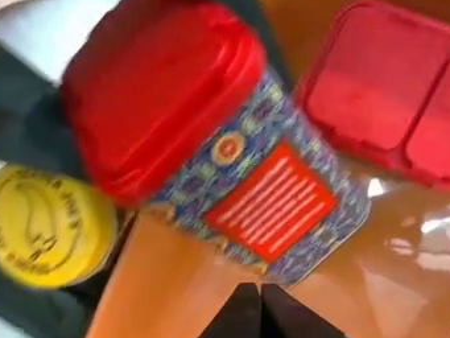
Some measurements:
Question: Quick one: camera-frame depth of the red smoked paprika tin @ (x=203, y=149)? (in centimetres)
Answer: 9.7 cm

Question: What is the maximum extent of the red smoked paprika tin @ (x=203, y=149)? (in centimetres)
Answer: 8.8 cm

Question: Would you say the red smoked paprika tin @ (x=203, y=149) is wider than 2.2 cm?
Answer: yes

